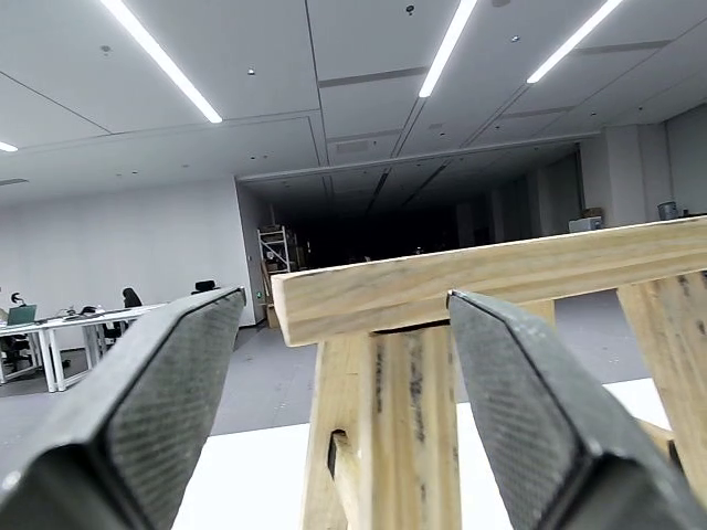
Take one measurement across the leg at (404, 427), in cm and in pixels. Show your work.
True size ≈ 3.8 cm
Endpoints: (360, 427), (455, 427)
Size in the image = 455 − 360 = 95 px
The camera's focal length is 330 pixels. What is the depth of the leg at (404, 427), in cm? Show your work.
Distance = focal length × true size / size in the image = 330 × 3.8 / 95 = 13.2 cm
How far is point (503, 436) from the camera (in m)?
0.069
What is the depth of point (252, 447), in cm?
44.6
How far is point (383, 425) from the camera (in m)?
0.130
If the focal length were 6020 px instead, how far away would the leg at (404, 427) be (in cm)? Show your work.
Distance = focal length × true size / size in the image = 6020 × 3.8 / 95 = 240.8 cm
